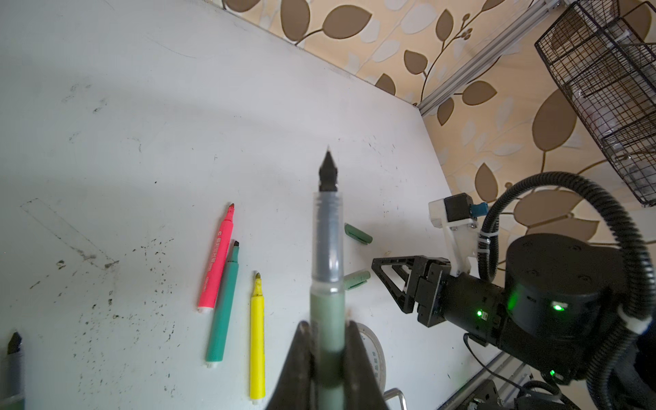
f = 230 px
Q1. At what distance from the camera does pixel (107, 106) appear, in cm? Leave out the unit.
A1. 26.6

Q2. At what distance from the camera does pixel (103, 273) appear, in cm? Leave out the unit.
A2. 21.2

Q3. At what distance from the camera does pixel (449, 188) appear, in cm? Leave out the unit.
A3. 77.7

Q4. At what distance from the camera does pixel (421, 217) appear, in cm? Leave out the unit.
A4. 55.6

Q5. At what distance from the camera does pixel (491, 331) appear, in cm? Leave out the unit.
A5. 22.3

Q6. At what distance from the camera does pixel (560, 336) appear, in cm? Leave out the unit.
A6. 17.0

